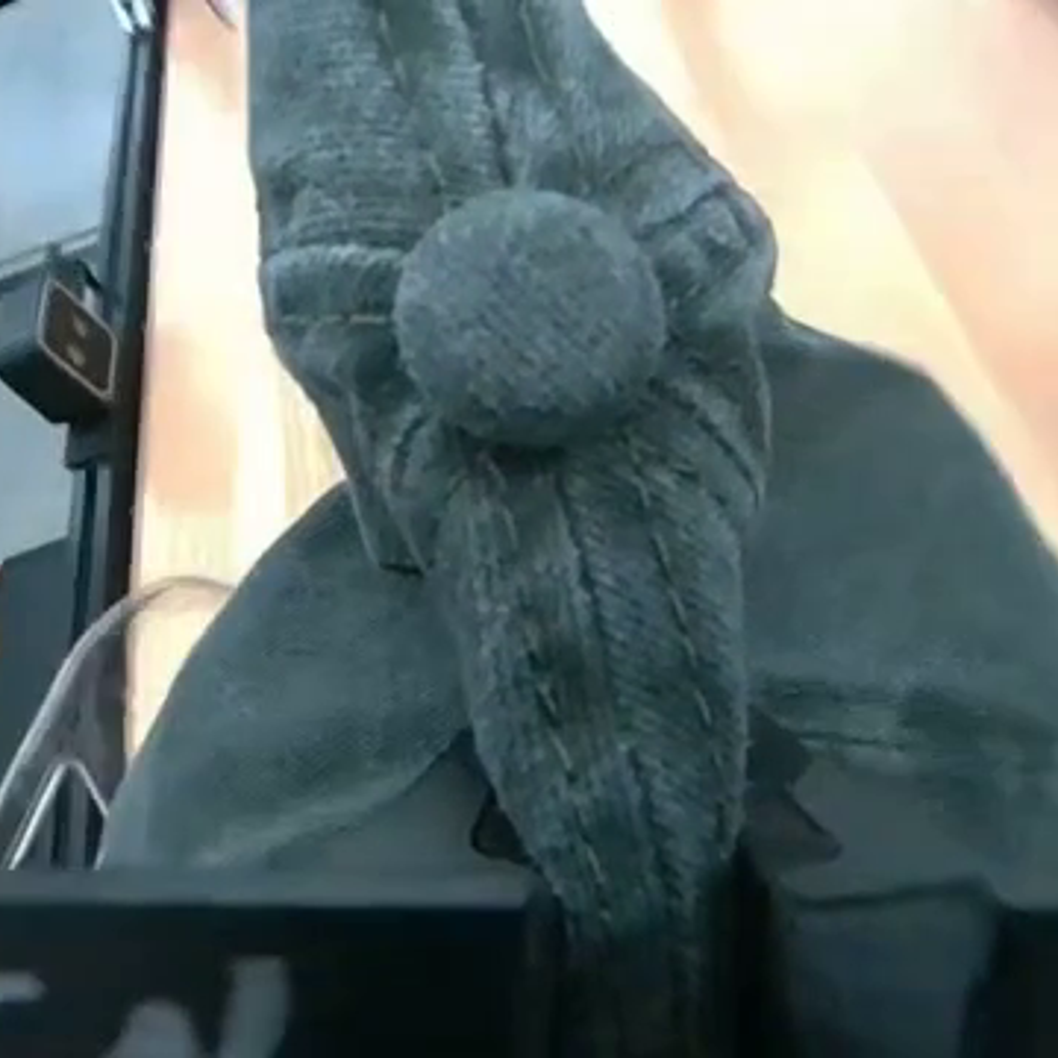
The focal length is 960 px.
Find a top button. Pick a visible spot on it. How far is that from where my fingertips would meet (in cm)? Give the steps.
Where the fingertips would meet: pixel (611, 691), depth ≈ 10.9 cm
Top button: pixel (521, 280), depth ≈ 5.7 cm
Ahead = object depth − fingertip depth = 5.7 − 10.9 = -5.2 cm
Right of the fingertips ≈ -1.0 cm
Down from the fingertips ≈ -3.3 cm
Distance = √(ahead² + right² + down²) = √((-5.2)² + (-1.0)² + (-3.3)²) = 6.2 cm
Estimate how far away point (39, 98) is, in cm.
258.0
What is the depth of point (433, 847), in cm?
6.0
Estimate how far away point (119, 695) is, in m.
0.36
